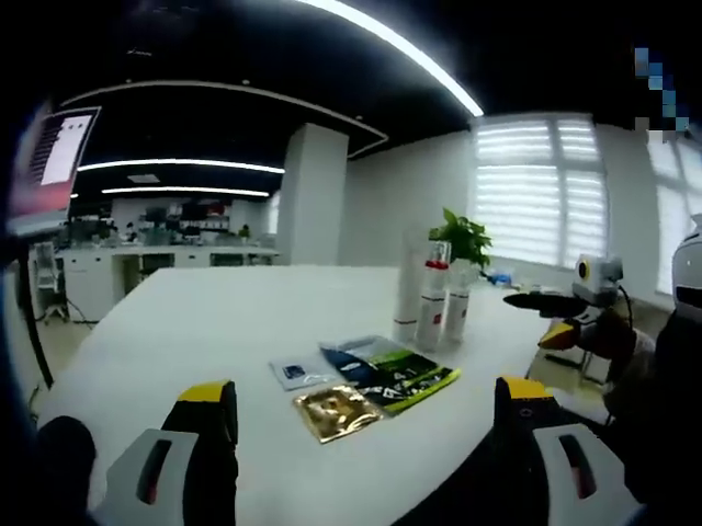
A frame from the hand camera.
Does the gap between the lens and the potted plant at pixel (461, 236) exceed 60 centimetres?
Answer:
yes
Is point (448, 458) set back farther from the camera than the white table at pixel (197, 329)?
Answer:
no
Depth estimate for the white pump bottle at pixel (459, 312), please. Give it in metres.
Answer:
0.358 metres
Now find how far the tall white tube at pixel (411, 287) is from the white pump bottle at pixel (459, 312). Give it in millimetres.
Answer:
94 millimetres
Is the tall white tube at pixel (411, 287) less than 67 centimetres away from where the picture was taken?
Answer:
yes
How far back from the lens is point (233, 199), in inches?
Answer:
194.9 inches
